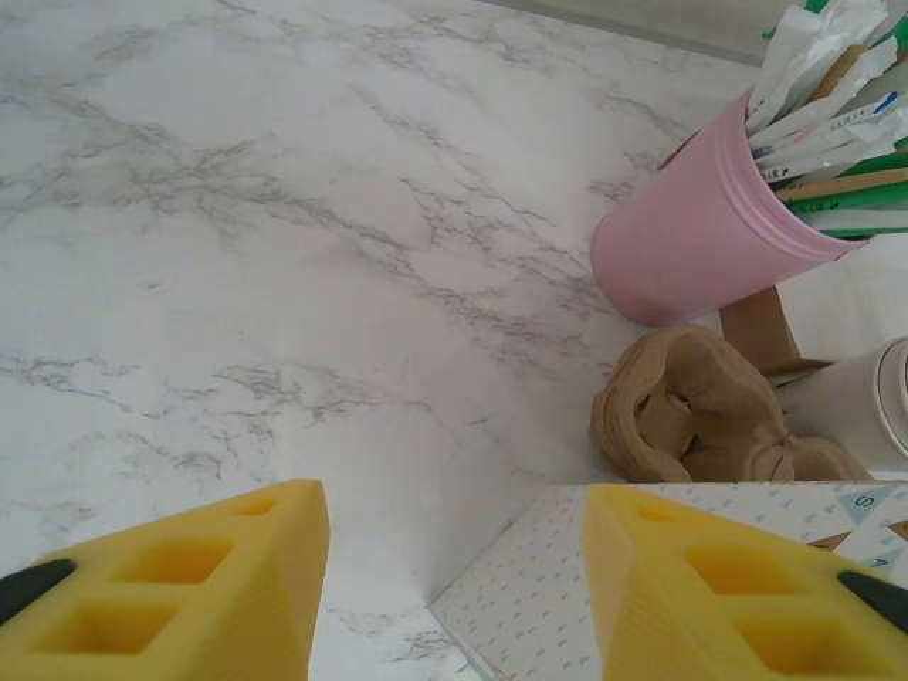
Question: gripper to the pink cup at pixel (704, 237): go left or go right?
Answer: Right

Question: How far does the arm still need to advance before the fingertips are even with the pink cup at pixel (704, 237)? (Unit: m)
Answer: Approximately 0.248 meters

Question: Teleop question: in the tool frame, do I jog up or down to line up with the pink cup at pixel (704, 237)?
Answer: Down

